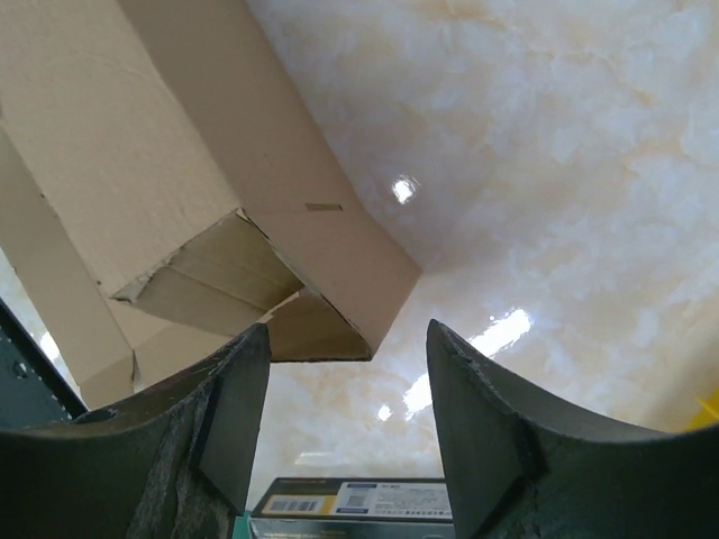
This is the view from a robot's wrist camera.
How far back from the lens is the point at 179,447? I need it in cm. roughly 7.2 centimetres
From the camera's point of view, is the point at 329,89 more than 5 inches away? yes
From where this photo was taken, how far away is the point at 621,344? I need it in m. roughly 0.287 metres
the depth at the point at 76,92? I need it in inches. roughly 5.6 inches
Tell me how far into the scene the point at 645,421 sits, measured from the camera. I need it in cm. roughly 29.0 centimetres
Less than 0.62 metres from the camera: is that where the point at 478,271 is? yes
